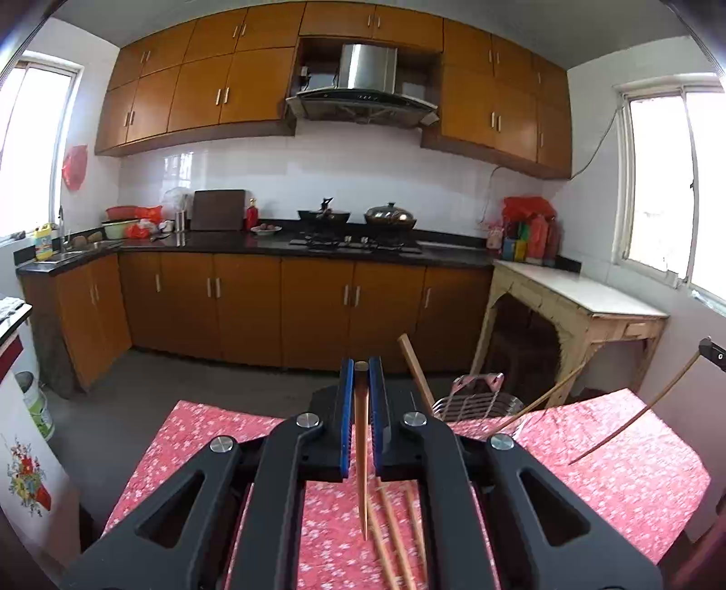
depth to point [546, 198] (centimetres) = 184.0
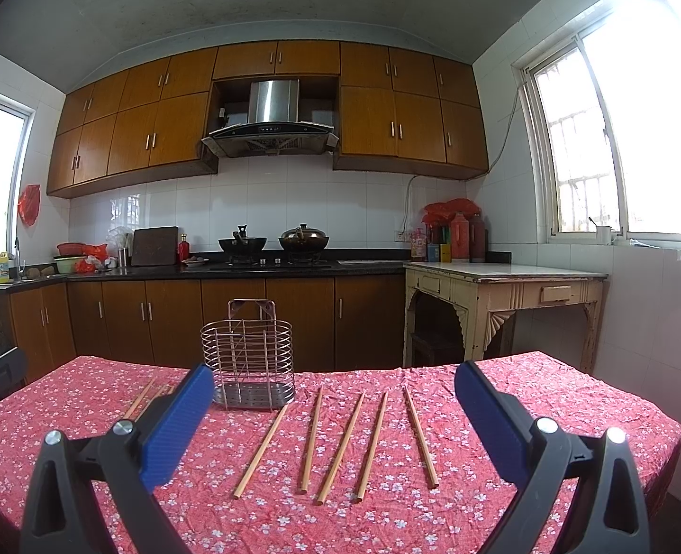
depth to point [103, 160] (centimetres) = 147.8
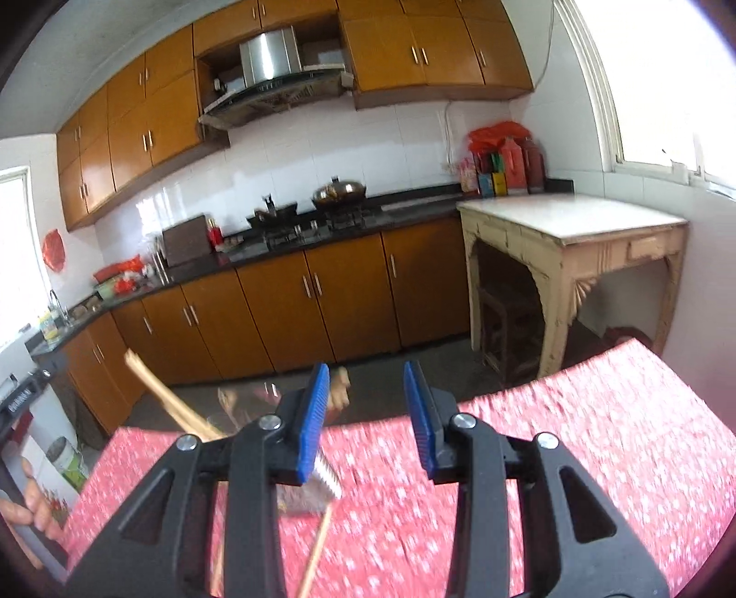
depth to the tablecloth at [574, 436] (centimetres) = 28.7
